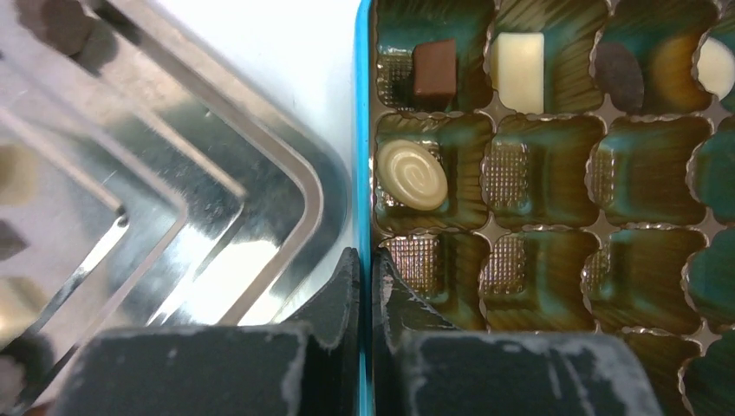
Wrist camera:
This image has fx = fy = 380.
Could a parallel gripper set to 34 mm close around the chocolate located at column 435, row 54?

yes

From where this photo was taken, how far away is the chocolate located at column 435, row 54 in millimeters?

around 144 mm

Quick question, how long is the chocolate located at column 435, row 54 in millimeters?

around 26 mm

